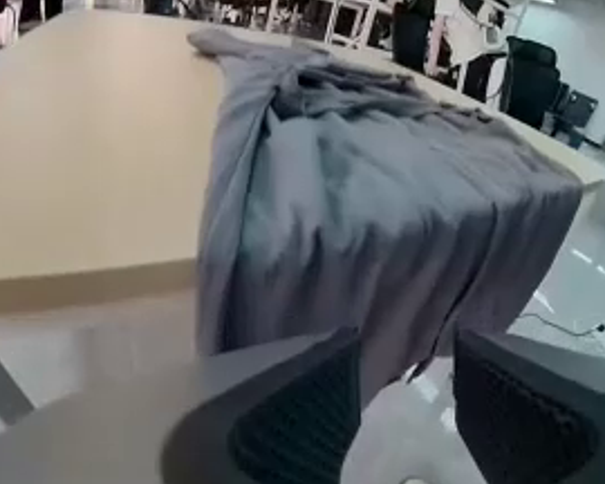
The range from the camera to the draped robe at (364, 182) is 9.6 inches.
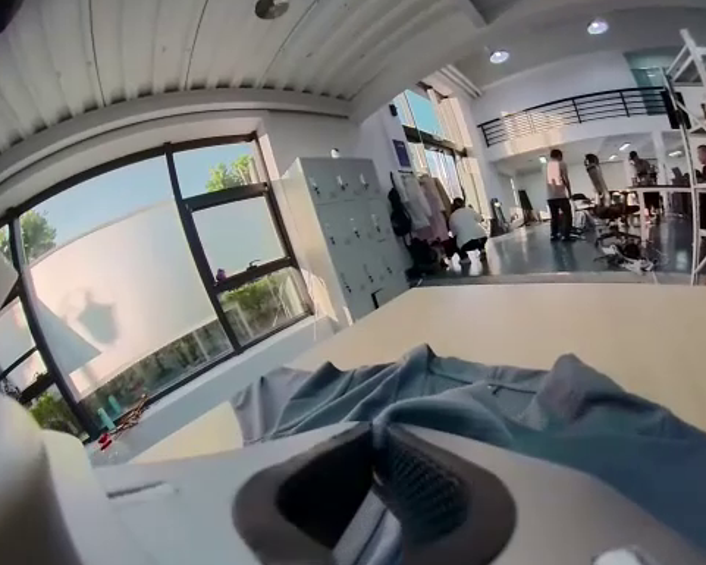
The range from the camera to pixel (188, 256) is 74.0 inches.
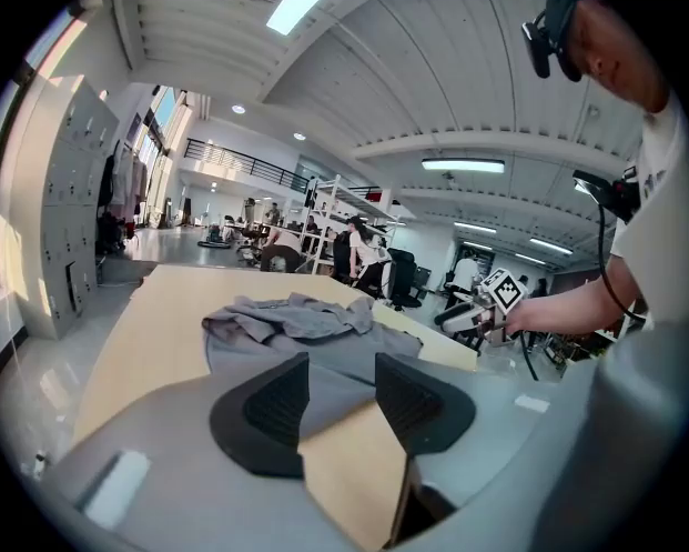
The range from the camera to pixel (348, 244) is 87.2 inches.
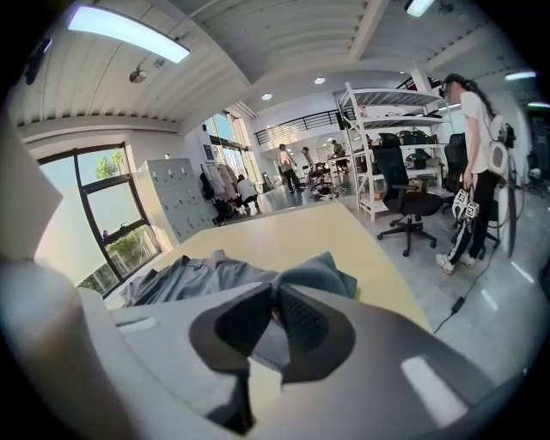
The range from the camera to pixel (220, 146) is 161.6 inches.
